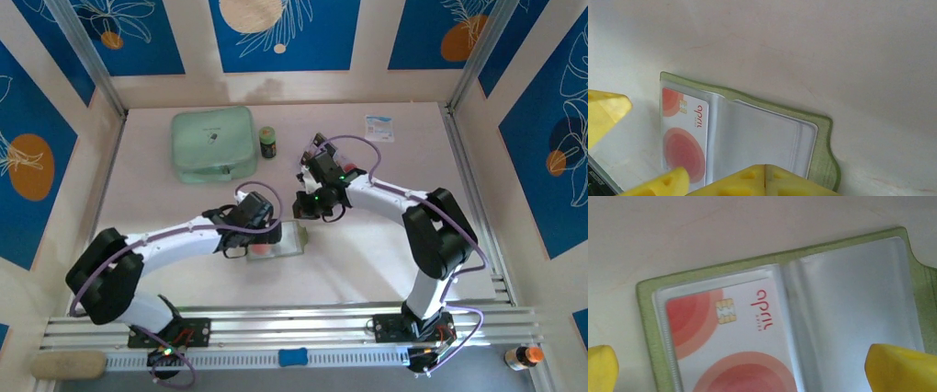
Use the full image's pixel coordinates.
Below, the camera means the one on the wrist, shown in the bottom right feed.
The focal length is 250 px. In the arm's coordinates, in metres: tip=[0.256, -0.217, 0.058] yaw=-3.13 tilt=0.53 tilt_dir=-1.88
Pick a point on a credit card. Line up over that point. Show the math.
Credit card: pixel (730, 367)
Going straight down, the gripper lands at: (726, 334)
Offset right in the image ≈ 0.002 m
Offset up in the image ≈ -0.018 m
Image right, in the arm's axes = (cos(yaw), sin(yaw)) = (cos(-3.13), sin(-3.13)) = (-1.000, -0.012)
Image up, in the arm's axes = (-sin(yaw), cos(yaw)) = (0.012, -1.000)
Move = offset right · image right + offset up · image up = 0.002 · (-1.000, -0.012) + (-0.018) · (0.012, -1.000) = (-0.002, 0.018) m
New position = tip + move = (0.256, -0.217) + (-0.002, 0.018) = (0.254, -0.199) m
Distance to move = √((-0.002)² + 0.018²) = 0.018 m
Lined up before moving (within 0.02 m)? 0.018 < 0.02, so yes
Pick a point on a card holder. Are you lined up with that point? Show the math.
Card holder: pixel (853, 304)
Going straight down, the gripper lands at: (726, 334)
Offset right in the image ≈ 0.075 m
Offset up in the image ≈ 0.013 m
Image right, in the arm's axes = (cos(yaw), sin(yaw)) = (cos(-3.13), sin(-3.13)) = (-1.000, -0.012)
Image up, in the arm's axes = (-sin(yaw), cos(yaw)) = (0.012, -1.000)
Move = offset right · image right + offset up · image up = 0.075 · (-1.000, -0.012) + 0.013 · (0.012, -1.000) = (-0.075, -0.014) m
New position = tip + move = (0.256, -0.217) + (-0.075, -0.014) = (0.181, -0.231) m
Distance to move = √((-0.075)² + (-0.014)²) = 0.076 m
Lined up (within 0.02 m)? 0.076 ≥ 0.02, so no
